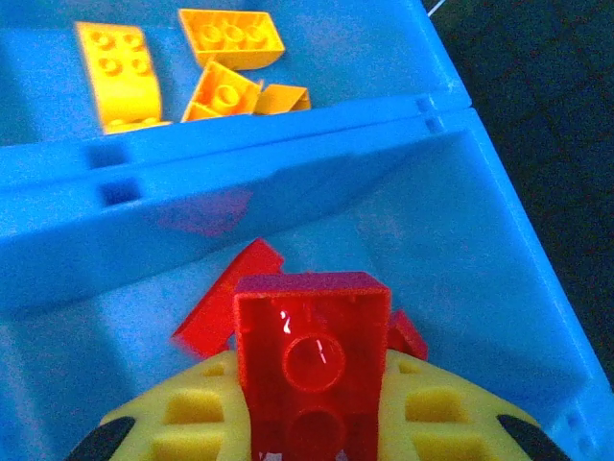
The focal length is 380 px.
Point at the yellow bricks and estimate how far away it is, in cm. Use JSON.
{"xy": [229, 28], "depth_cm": 24.4}
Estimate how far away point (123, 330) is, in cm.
18.4
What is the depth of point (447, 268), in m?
0.21
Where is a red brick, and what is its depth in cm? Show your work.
Location: (311, 327)
Edge pixels: (238, 366), (384, 366)
Span in pixels = 384 − 238 = 146 px
Physical span ≈ 2.7 cm
Distance = focal length × physical span / span in pixels = 380 × 2.7 / 146 = 7.0 cm
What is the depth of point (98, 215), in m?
0.09
